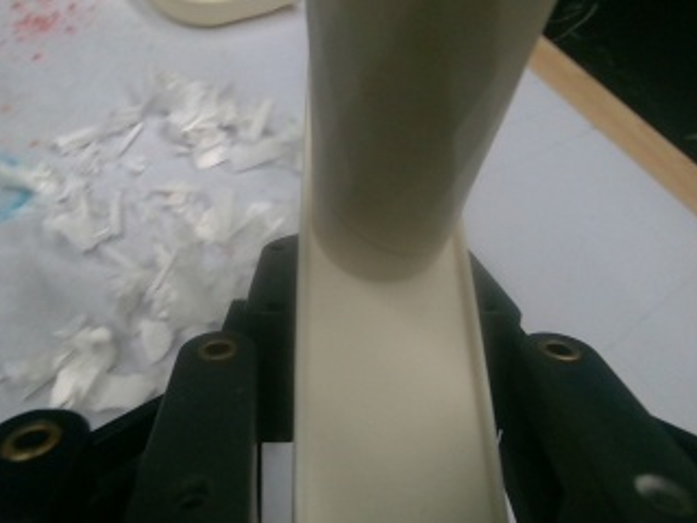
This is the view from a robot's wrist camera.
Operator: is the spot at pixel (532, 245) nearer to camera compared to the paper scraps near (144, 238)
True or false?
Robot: False
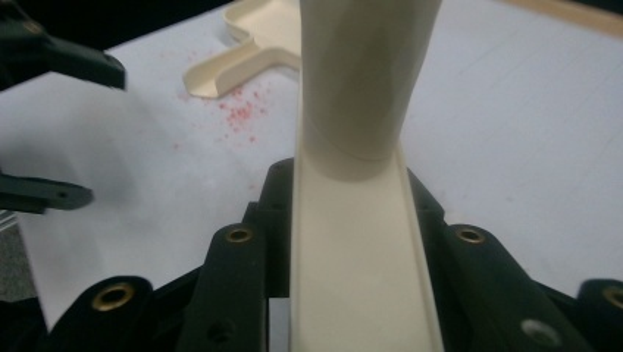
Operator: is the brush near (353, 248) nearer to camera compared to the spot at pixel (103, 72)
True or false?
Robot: True
